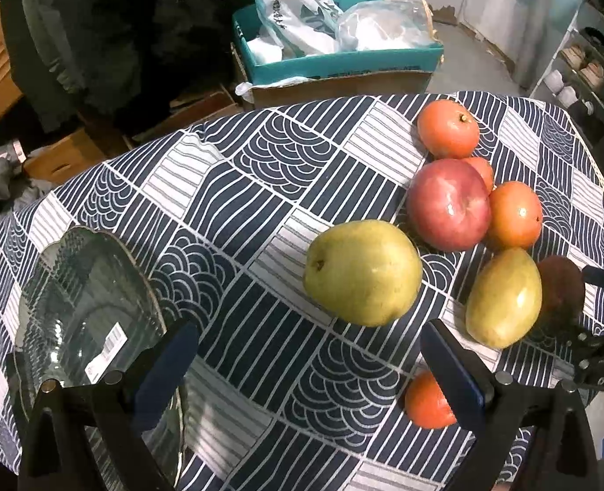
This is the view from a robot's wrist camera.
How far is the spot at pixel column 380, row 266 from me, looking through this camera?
From the lens, the spot at pixel column 380, row 266 is about 14.4 cm away.
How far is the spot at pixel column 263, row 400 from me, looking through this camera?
From the lens, the spot at pixel column 263, row 400 is about 15.3 cm away.
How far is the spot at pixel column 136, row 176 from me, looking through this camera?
From the lens, the spot at pixel column 136, row 176 is about 22.5 cm away.
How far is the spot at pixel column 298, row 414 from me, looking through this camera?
From the lens, the spot at pixel column 298, row 414 is about 15.7 cm away.
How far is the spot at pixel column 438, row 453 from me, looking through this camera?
From the lens, the spot at pixel column 438, row 453 is about 14.0 cm away.
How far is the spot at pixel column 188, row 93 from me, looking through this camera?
From the lens, the spot at pixel column 188, row 93 is about 59.2 cm away.
